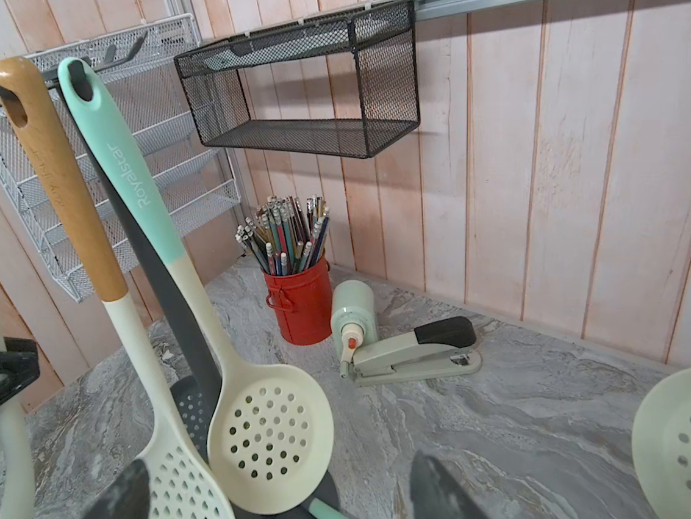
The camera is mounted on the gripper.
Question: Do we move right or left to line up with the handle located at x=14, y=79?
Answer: I'd say left.

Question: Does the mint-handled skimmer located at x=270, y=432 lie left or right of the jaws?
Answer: Should be left.

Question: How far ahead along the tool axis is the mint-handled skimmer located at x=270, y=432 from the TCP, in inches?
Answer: 6.8 in or so.

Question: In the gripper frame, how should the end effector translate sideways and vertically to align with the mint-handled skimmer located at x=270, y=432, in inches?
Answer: Go 0.6 in left and 7.3 in down.

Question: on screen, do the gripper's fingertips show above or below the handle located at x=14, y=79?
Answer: The gripper's fingertips appear below the handle located at x=14, y=79 in the 2D image.

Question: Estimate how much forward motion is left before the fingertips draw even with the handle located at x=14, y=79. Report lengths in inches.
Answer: 5.2 in.

